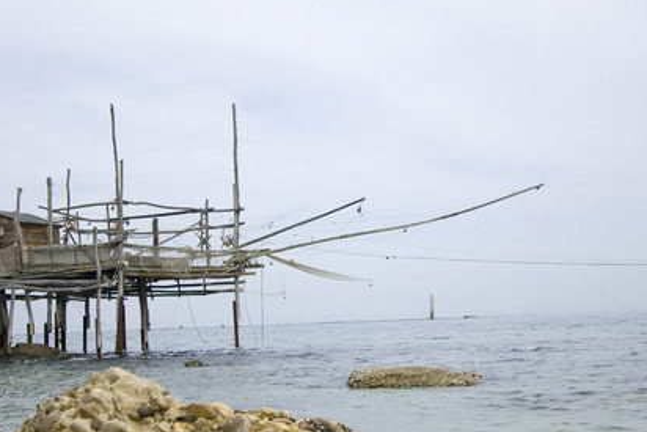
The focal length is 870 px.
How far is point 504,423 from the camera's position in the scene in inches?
121

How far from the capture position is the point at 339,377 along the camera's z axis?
313 centimetres

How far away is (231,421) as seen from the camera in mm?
2377

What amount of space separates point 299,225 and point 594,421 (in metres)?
1.27

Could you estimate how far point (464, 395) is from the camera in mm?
3151

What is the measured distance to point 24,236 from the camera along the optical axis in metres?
3.20

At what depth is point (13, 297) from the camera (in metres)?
3.62

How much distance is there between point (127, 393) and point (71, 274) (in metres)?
1.20

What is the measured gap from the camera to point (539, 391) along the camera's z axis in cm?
321

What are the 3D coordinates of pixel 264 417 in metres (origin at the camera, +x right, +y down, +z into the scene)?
(-0.17, 0.58, 2.48)

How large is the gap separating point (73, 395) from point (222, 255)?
2.85 ft

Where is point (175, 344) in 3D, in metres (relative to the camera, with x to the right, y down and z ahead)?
(-0.51, 0.45, 2.98)

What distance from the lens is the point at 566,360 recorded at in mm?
3373

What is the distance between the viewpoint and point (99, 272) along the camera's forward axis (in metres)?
3.52

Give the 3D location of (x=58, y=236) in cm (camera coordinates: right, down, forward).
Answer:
(-96, 8, 321)
